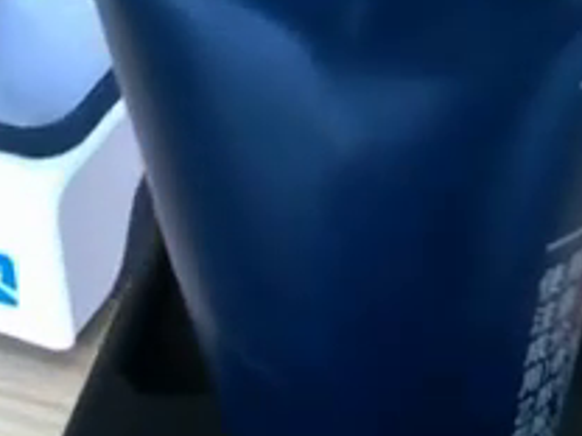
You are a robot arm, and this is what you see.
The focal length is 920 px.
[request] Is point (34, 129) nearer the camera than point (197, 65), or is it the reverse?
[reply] Point (197, 65).
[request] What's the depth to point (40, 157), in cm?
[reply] 25.3cm.
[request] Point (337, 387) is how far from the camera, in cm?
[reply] 6.2cm.
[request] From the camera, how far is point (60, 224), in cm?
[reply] 25.2cm.
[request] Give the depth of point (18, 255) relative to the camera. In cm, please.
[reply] 26.0cm.
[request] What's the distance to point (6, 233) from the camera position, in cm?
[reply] 25.7cm.
